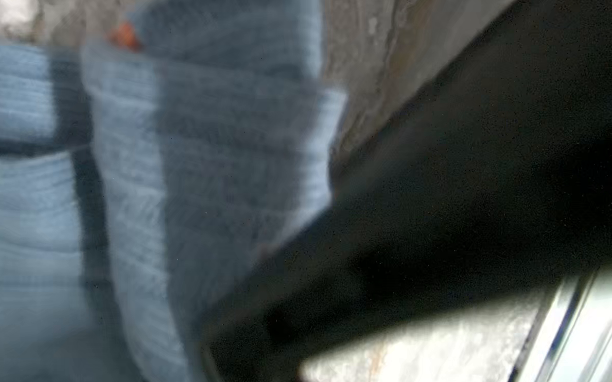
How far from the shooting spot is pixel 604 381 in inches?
8.56

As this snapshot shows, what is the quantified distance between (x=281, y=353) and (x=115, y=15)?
6.6cm

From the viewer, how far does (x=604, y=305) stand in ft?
0.632

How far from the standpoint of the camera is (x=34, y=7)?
0.054 metres

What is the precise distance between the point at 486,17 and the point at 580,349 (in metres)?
0.161

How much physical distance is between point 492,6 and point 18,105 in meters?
0.121

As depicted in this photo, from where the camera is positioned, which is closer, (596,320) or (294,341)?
(294,341)

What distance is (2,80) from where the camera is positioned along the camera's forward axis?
0.179 ft

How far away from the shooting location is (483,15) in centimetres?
10.3

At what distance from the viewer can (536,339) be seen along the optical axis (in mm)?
184

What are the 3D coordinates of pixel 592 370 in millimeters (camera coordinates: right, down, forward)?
(127, 75, 210)

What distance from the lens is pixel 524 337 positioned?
7.10 inches

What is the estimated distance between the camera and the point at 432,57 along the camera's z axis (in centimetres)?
10.1

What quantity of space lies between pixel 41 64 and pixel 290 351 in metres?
0.066

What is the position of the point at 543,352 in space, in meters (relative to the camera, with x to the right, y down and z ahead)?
(0.098, 0.063, 0.190)

